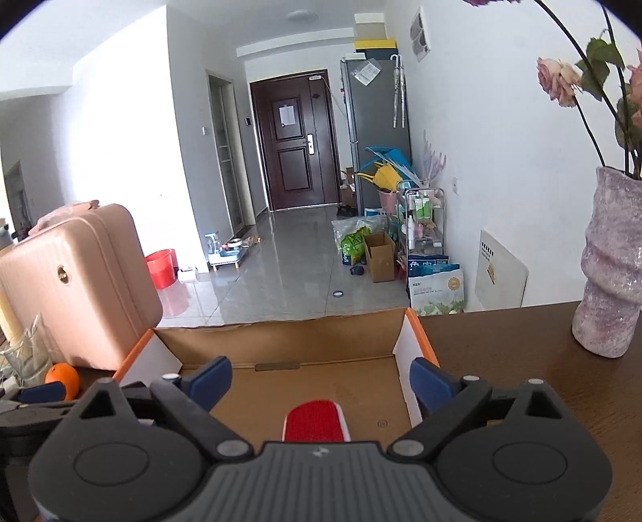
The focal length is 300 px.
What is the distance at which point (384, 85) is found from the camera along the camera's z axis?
7.099ft

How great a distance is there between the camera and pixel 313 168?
165.33 inches

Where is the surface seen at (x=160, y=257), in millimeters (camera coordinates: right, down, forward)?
(-1504, -304, 2487)

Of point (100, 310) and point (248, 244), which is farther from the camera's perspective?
point (248, 244)

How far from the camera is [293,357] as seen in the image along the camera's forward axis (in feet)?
1.157

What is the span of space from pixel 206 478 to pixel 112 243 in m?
0.402

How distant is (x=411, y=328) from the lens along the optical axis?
30.1 cm

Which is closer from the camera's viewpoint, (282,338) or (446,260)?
(282,338)

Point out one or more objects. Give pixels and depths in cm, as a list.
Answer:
- lint brush (314, 422): 23.0 cm

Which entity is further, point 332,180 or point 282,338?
point 332,180

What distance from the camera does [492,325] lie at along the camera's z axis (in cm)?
37.3

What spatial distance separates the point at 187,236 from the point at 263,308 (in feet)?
3.730

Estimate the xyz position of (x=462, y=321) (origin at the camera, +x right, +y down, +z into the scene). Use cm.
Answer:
(20.0, 4.4, 39.3)

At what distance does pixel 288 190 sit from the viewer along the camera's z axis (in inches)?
172.71

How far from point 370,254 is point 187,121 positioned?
2.035 m

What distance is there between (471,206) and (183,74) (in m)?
2.657

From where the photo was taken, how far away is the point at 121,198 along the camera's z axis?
2.342 m

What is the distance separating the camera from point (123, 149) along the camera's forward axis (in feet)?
6.912
